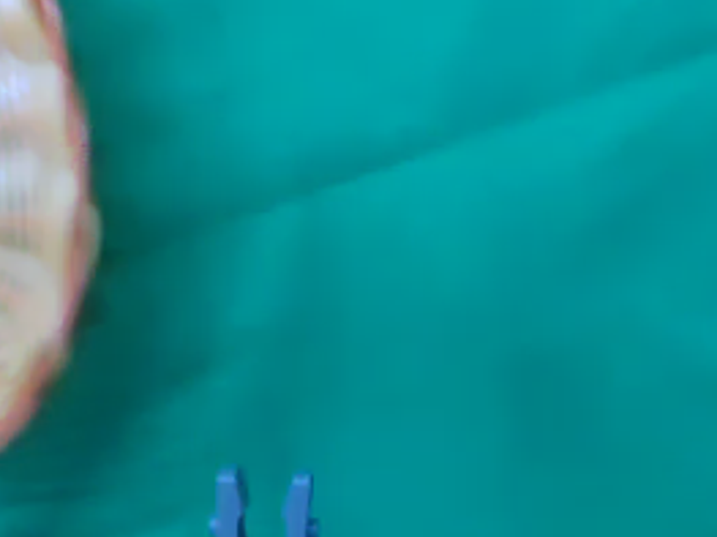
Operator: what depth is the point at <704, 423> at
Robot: 31 cm.
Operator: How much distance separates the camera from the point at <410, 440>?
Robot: 33 cm.
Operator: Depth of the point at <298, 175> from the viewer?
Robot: 33 cm.
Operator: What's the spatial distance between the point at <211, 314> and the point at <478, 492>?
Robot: 9 cm.
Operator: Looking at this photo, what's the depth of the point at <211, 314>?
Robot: 34 cm.
